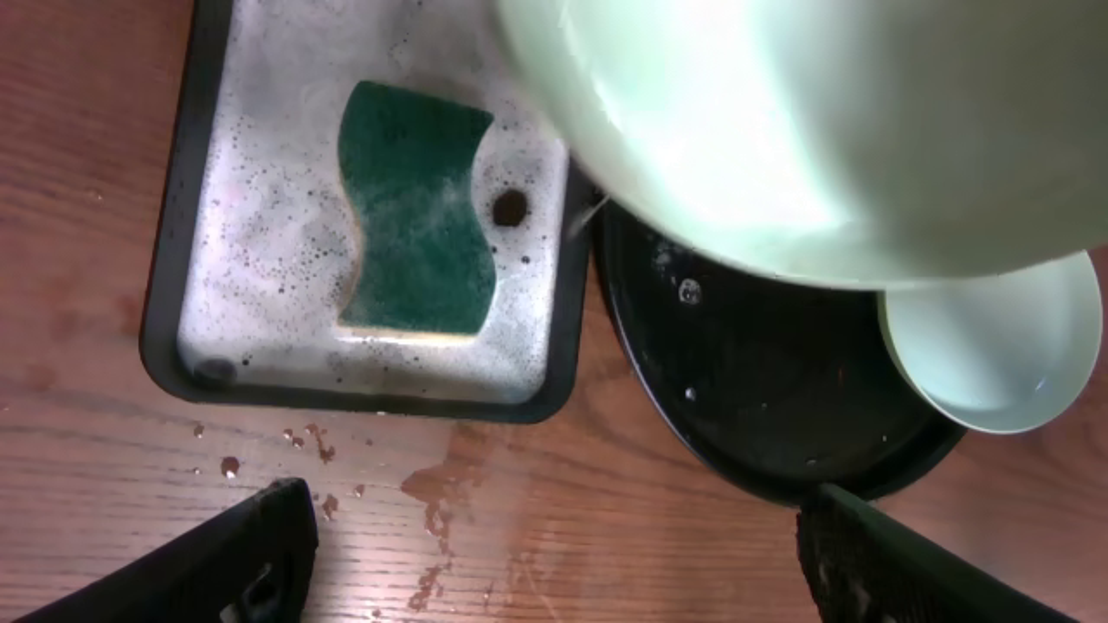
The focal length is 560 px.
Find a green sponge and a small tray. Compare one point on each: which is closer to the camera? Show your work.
Green sponge: pixel (412, 213), depth ~ 27.7 cm
Small tray: pixel (173, 296), depth ~ 24.7 cm
Compare the depths: 24.7 < 27.7
Closer: small tray
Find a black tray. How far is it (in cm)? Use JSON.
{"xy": [747, 390], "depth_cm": 36.3}
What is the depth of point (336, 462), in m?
0.284
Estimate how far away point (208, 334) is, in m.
0.254
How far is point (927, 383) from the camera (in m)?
0.407
